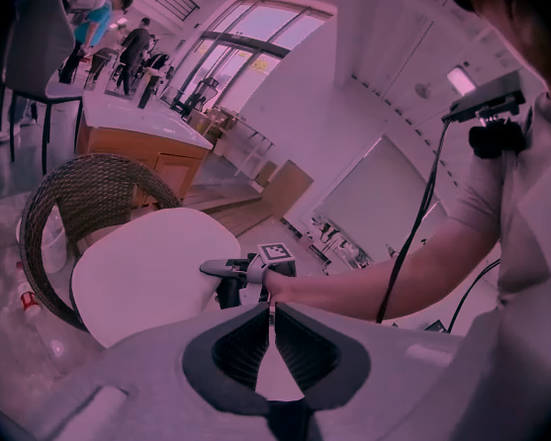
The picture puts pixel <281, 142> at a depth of 2.66 m.
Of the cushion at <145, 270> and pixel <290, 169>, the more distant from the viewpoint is pixel <290, 169>.
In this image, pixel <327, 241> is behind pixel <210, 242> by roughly 2.40 m.
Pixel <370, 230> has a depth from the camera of 2.63 m.
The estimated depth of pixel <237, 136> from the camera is 2.68 m.
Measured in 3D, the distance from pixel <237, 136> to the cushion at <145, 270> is 3.04 m.
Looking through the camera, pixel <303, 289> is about 0.23 m away.
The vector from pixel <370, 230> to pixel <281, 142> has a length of 2.41 m.
